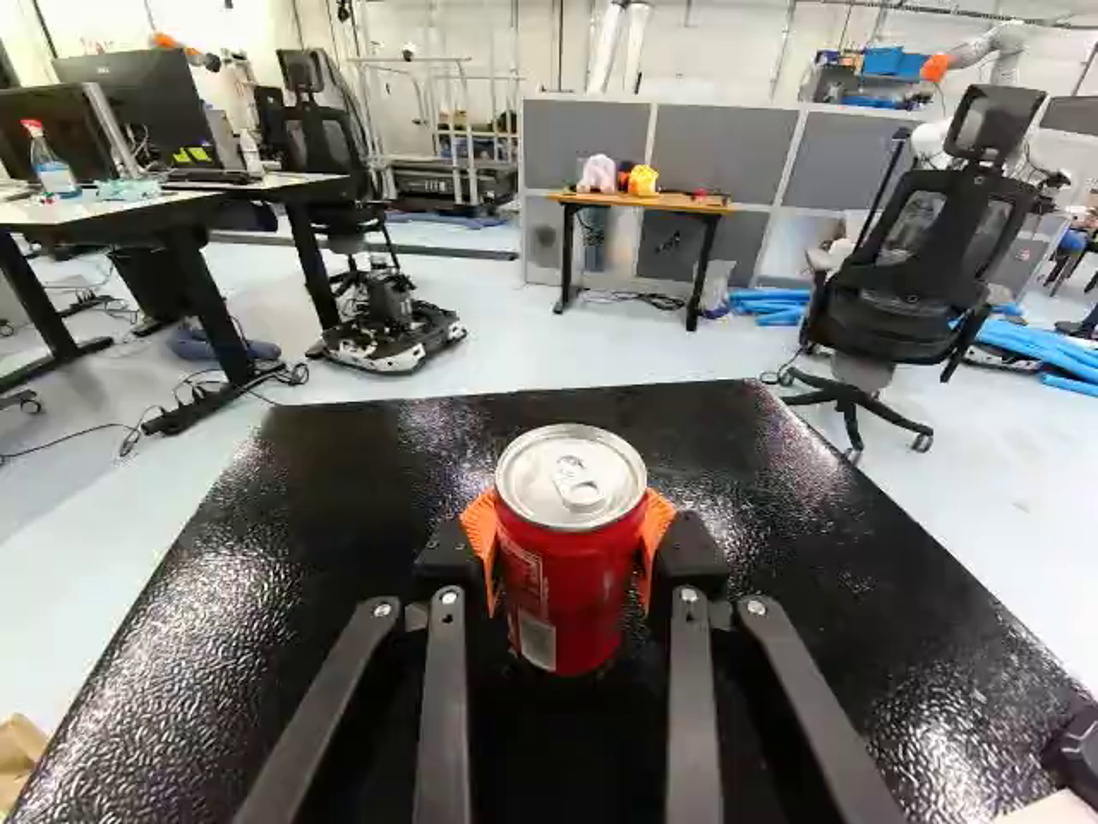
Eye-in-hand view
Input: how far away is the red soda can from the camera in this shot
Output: Approximately 13.5 centimeters.
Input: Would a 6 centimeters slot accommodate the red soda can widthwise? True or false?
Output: True.
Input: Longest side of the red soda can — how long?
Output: Approximately 11.0 centimeters.
